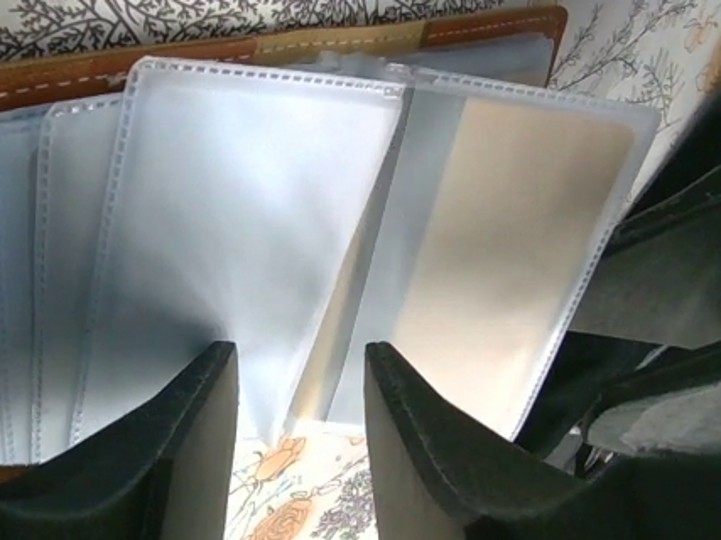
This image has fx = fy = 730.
depth from camera for point (439, 105)
A rough figure will do.

Its depth is about 0.14 m.

distance point (85, 172) and point (34, 378)
A rough figure will do.

Close to 0.04 m.

Determine whether point (85, 172) is positioned farther from the camera than point (466, 41). True or false?

false

what is distance of point (34, 378) to the camera
A rough figure will do.

Looks like 0.11 m.

I need the actual distance from point (585, 149) to point (439, 105), not the on-screen one. A rough figure will do.

Straight line: 0.03 m.

camera to point (585, 149) longer than camera to point (593, 81)? True or false?

false

So how far away from us is point (265, 154) in this picture? A rough figure will do.

Depth: 0.12 m.

